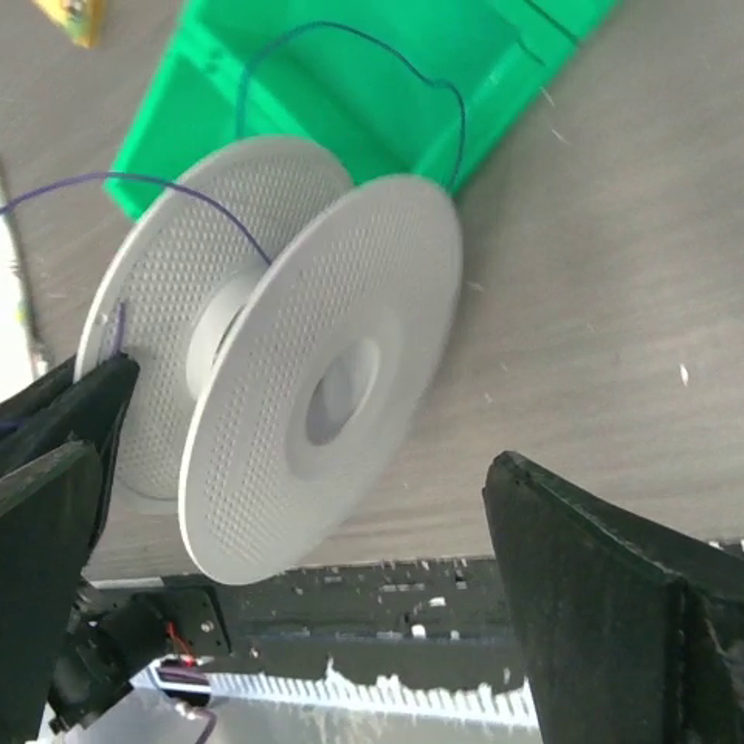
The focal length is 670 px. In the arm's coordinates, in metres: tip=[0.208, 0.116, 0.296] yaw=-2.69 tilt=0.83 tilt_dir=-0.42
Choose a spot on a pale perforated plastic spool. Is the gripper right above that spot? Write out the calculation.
Pale perforated plastic spool: at (357, 290)
Going straight down, the gripper lands at: (591, 300)
Error right in the image ≈ -0.053 m
Error up in the image ≈ 0.020 m
Image right, in the arm's axes = (cos(yaw), sin(yaw)) = (cos(-2.69), sin(-2.69)) = (-0.900, -0.436)
Image up, in the arm's axes = (-sin(yaw), cos(yaw)) = (0.436, -0.900)
Move = error right × image right + error up × image up = -0.053 × (-0.900, -0.436) + 0.020 × (0.436, -0.900) = (0.056, 0.005) m
Goal = tip + move = (0.208, 0.116) + (0.056, 0.005) = (0.264, 0.121) m
Distance to move = √(0.056² + 0.005²) = 0.056 m
Lined up (within 0.02 m)? 0.056 ≥ 0.02, so no
